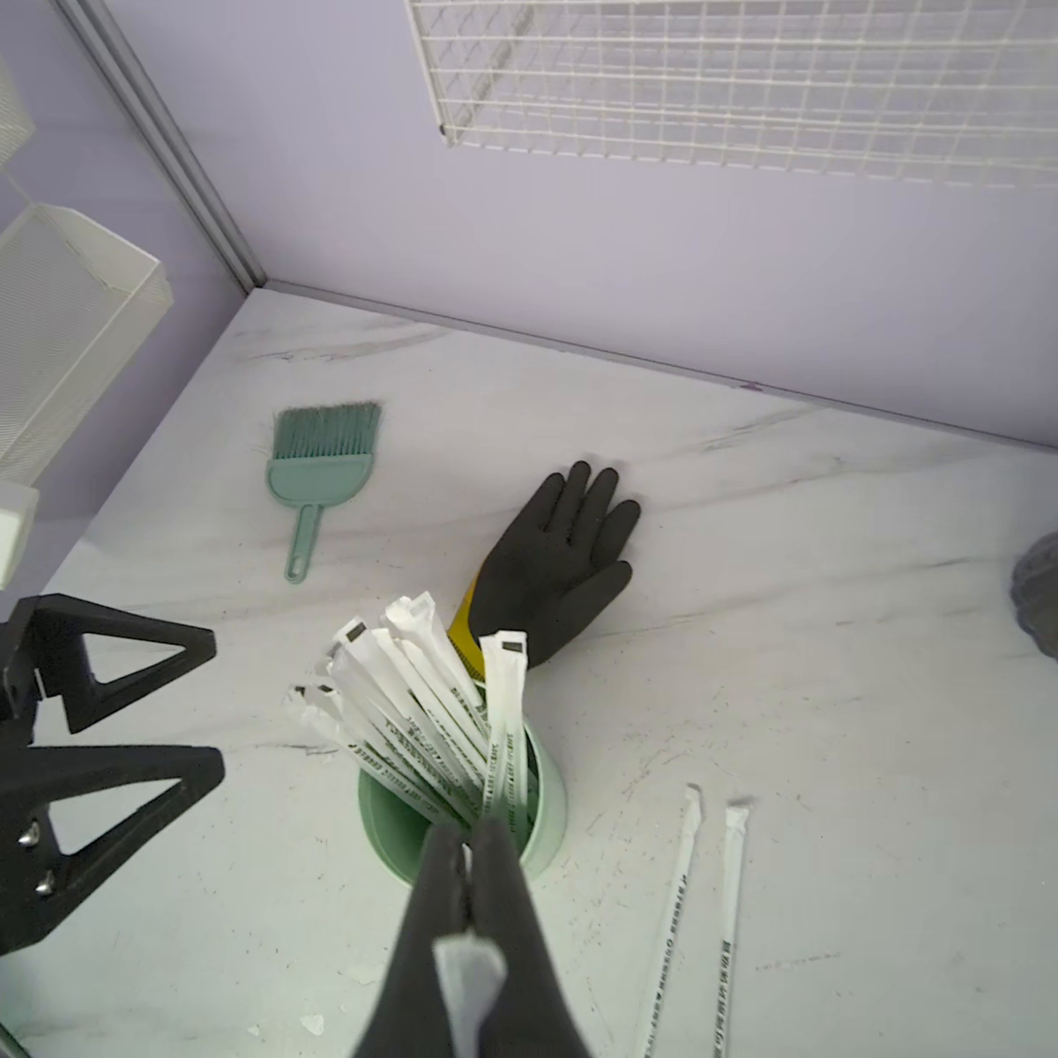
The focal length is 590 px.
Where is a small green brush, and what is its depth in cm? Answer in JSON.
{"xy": [321, 456], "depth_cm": 63.1}
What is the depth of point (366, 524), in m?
0.589
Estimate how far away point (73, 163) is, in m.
0.600
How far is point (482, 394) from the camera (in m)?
0.627
